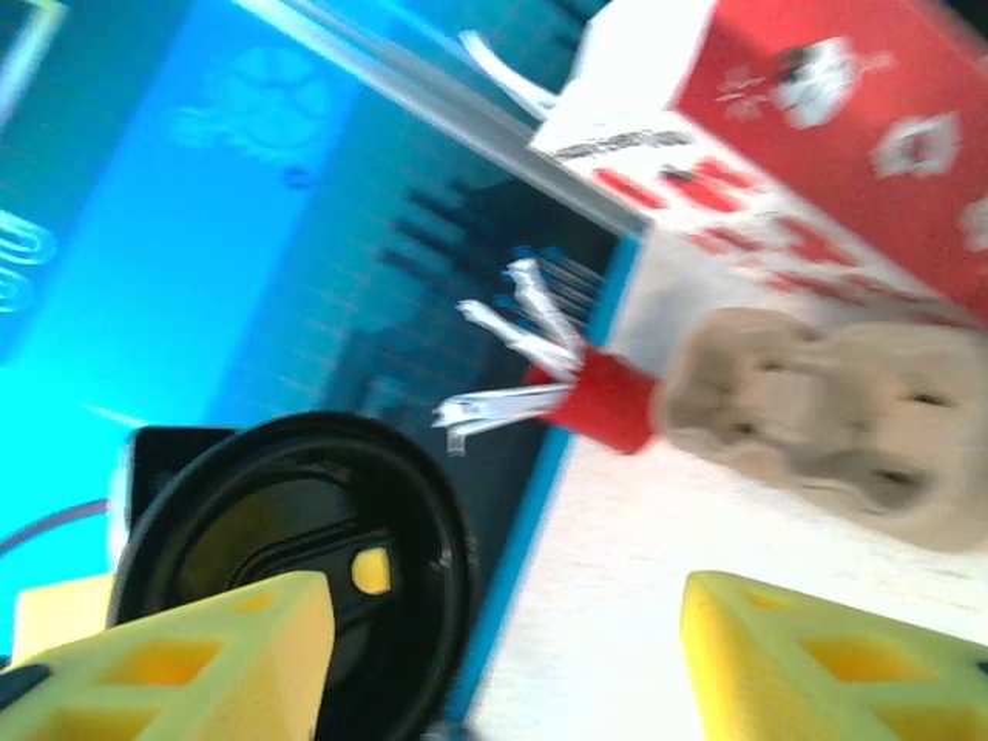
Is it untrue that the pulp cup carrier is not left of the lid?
no
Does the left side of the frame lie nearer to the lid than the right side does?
yes
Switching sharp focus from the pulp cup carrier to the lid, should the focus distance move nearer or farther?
nearer
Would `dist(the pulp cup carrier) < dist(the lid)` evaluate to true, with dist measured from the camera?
no
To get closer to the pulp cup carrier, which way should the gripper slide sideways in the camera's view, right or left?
right
